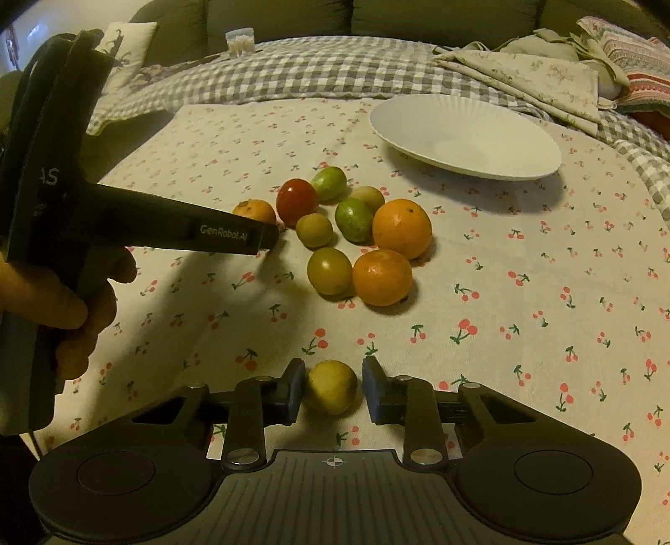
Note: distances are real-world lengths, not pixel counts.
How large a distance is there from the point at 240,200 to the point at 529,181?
29.8 cm

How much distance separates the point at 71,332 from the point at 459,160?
0.355m

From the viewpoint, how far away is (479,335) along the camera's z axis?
0.173 meters

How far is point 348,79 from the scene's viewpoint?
1.396 feet

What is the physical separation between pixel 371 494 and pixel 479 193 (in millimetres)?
279

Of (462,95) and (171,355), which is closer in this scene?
(171,355)

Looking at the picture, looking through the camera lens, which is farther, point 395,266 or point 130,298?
point 130,298

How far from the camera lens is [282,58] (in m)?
0.470

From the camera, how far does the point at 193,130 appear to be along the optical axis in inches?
17.42

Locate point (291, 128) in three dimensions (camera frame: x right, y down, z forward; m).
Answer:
(-0.061, -0.222, 0.386)

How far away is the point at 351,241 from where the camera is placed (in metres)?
0.233

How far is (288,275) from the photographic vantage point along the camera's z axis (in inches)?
8.56

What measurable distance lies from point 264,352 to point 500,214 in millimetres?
221

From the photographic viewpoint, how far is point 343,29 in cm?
74.4

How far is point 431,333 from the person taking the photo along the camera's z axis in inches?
7.02

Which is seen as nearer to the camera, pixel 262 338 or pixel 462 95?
pixel 262 338

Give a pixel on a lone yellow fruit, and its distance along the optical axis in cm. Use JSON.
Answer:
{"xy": [330, 392], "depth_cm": 12.8}

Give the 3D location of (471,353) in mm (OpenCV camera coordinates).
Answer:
(78, 36, 167)
